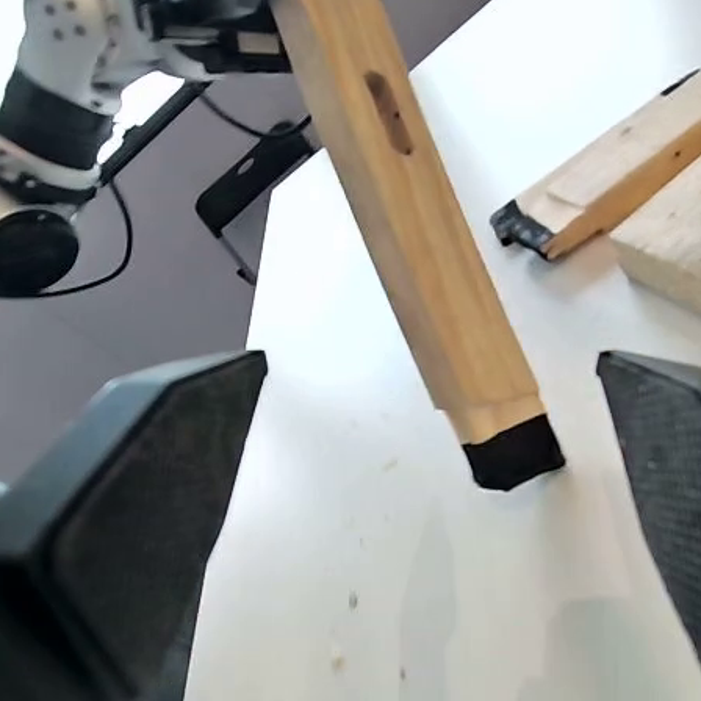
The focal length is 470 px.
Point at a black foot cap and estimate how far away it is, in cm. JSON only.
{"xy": [514, 451], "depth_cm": 15.3}
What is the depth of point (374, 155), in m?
0.149
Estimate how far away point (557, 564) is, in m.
0.144
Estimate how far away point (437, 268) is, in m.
0.150
